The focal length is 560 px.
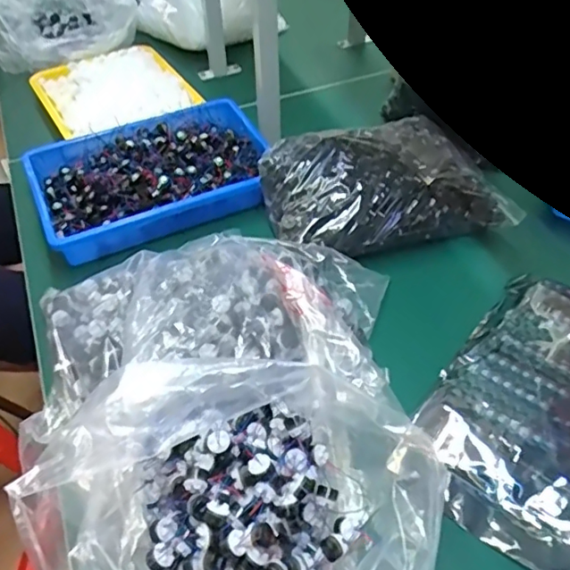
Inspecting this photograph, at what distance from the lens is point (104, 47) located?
1.24 m

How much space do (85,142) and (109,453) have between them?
0.64 meters

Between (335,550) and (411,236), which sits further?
(411,236)

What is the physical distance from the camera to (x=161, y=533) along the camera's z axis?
20.08 inches

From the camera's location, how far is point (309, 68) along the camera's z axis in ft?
3.95

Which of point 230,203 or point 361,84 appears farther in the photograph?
point 361,84

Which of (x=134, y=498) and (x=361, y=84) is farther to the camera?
(x=361, y=84)

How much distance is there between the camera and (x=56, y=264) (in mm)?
838

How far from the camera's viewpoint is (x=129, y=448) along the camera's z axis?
47.8cm

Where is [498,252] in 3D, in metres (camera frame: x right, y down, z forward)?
(0.318, -0.049, 0.834)

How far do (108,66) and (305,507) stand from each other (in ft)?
3.29

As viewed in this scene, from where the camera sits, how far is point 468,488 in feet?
1.93

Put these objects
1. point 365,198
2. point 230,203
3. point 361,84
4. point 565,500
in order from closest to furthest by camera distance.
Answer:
point 565,500 → point 365,198 → point 230,203 → point 361,84

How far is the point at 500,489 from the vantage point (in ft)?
1.90

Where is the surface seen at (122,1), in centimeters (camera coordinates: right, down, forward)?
(-35.0, -61.3, 120.6)

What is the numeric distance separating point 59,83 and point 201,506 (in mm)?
1033

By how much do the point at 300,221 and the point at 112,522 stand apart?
45.1 cm

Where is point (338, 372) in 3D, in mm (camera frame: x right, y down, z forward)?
(57, 93, 599)

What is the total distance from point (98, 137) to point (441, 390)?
2.273ft

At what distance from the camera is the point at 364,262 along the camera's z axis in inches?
31.94

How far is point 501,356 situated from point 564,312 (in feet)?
0.34

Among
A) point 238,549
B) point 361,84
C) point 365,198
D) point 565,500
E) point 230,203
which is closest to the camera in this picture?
point 238,549

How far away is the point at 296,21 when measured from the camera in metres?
1.36
